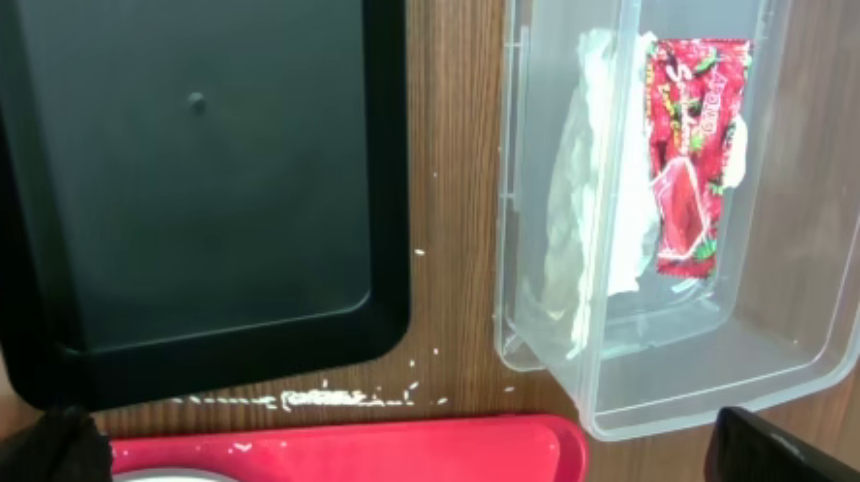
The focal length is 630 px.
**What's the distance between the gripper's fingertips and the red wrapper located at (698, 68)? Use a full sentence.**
From the end effector fingertips to the red wrapper it is 0.309m.

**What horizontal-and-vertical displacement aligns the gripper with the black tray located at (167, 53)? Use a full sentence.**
The gripper is lined up with the black tray once it moves 0.110m to the left and 0.014m up.

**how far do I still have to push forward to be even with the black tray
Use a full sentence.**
Along where the gripper points, the separation between its tips and the black tray is 0.220m.

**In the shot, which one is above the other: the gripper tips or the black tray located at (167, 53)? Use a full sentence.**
The black tray located at (167, 53) appears above the gripper tips in the shot.

